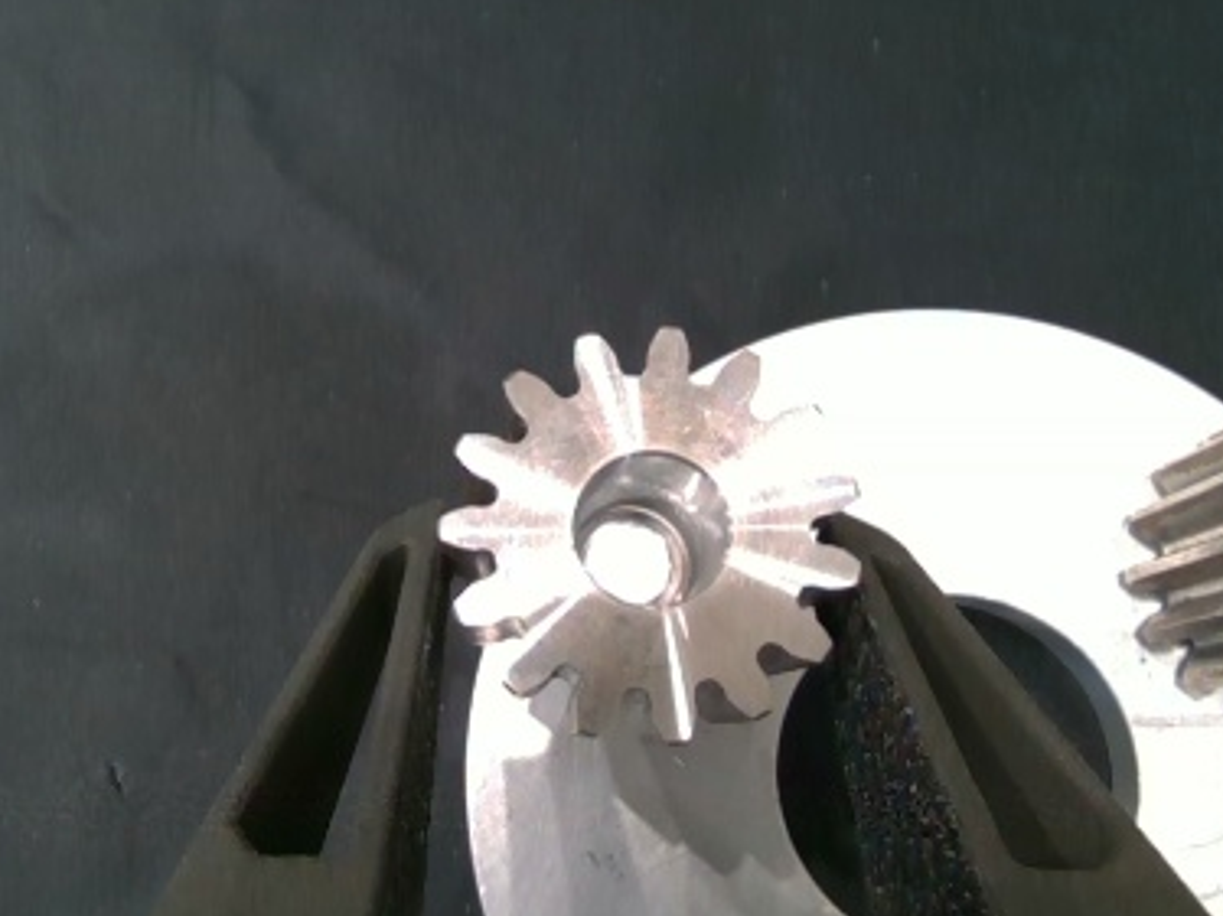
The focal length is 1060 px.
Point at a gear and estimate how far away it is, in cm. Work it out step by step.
Position in the image: (647, 539)
Edge pixels: (441, 536), (813, 536)
Size in the image = 813 - 441 = 372 px
Actual size ~ 3.7 cm
Depth = focal length * actual size / size in the image = 1060 * 3.7 / 372 = 10.5 cm
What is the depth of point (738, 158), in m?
0.17
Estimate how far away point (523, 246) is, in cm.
17.2
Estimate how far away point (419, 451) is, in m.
0.17
